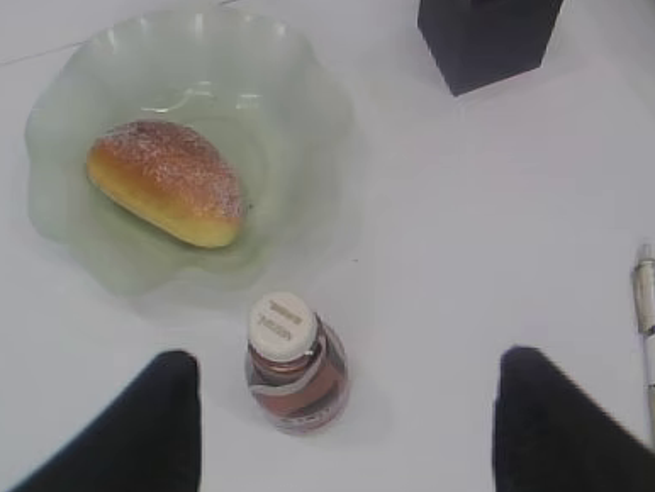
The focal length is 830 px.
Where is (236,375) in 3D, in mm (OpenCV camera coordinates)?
(-59, 84, 549)

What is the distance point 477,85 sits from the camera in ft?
2.01

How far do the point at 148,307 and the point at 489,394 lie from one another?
23.1cm

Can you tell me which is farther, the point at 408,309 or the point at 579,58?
the point at 579,58

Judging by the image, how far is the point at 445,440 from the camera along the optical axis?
528 millimetres

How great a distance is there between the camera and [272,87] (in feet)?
1.97

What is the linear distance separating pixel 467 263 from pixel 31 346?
0.30m

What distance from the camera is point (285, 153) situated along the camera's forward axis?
0.60 metres

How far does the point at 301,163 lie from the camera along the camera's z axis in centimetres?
58.5

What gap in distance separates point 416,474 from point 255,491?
9.9 centimetres

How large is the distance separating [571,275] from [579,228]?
0.117ft

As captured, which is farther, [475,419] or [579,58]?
[579,58]

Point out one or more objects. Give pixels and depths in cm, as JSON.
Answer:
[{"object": "oval golden-brown bread", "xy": [163, 178], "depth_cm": 53.1}, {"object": "white cap", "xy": [284, 323], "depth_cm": 38.7}]

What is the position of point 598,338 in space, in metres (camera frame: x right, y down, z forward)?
(0.175, 0.059, 0.546)

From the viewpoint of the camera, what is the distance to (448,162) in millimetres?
596

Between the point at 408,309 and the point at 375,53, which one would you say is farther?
the point at 375,53

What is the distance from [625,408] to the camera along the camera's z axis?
1.738ft

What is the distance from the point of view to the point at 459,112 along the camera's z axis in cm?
61.1
